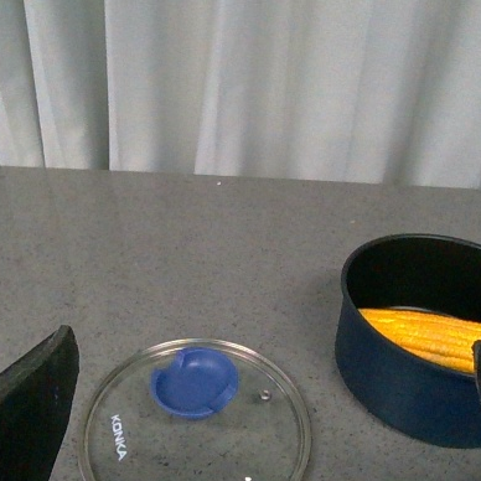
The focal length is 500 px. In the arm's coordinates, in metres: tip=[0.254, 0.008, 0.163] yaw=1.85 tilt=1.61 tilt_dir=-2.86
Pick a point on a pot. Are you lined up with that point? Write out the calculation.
Pot: pixel (413, 371)
Where the gripper would land if it went straight down: below the picture
Gap right in the picture: about 0.118 m
Gap up in the picture: about 0.165 m
Picture right, in the arm's axes = (cos(yaw), sin(yaw)) = (cos(1.85), sin(1.85)) = (-0.276, 0.961)
Picture up, in the arm's axes = (-sin(yaw), cos(yaw)) = (-0.961, -0.276)
Move = gap right * picture right + gap up * picture up = 0.118 * (-0.276, 0.961) + 0.165 * (-0.961, -0.276) = (-0.191, 0.068) m
New position = tip + move = (0.254, 0.008) + (-0.191, 0.068) = (0.063, 0.076) m
Distance to move = sqrt((-0.191)^2 + 0.068^2) = 0.203 m
Lined up (within 0.02 m)? 0.203 >= 0.02, so no
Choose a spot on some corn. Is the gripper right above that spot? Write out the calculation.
Corn: pixel (439, 339)
Where the gripper would land if it went straight down: below the picture
Gap right in the picture: about 0.158 m
Gap up in the picture: about 0.215 m
Picture right, in the arm's axes = (cos(yaw), sin(yaw)) = (cos(1.85), sin(1.85)) = (-0.276, 0.961)
Picture up, in the arm's axes = (-sin(yaw), cos(yaw)) = (-0.961, -0.276)
Move = gap right * picture right + gap up * picture up = 0.158 * (-0.276, 0.961) + 0.215 * (-0.961, -0.276) = (-0.250, 0.092) m
New position = tip + move = (0.254, 0.008) + (-0.250, 0.092) = (0.004, 0.100) m
Distance to move = sqrt((-0.250)^2 + 0.092^2) = 0.266 m
Lined up (within 0.02 m)? 0.266 >= 0.02, so no
